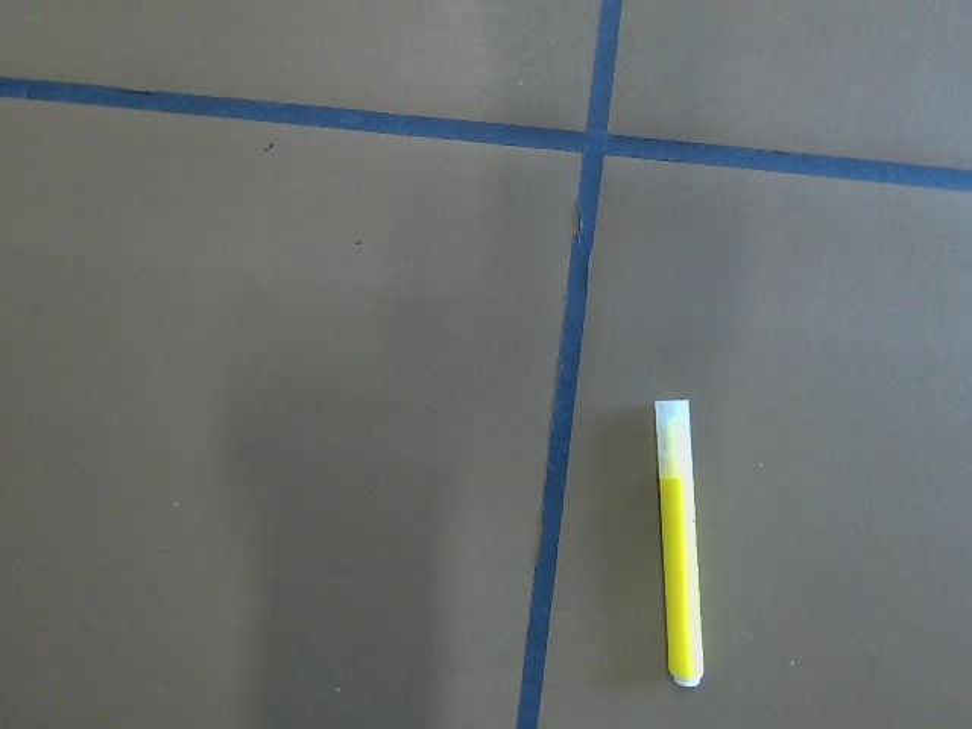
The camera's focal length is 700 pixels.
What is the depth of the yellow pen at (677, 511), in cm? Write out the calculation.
Actual size ≈ 13.4 cm
Edge pixels: (671, 402), (687, 685)
Size in the image = √((687 - 671)² + (685 - 402)²) = 283 px
Distance from the camera = focal length · actual size / size in the image = 700 · 13.4 / 283 = 33.1 cm
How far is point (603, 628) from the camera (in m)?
0.338
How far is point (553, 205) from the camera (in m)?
0.342
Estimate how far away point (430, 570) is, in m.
0.342
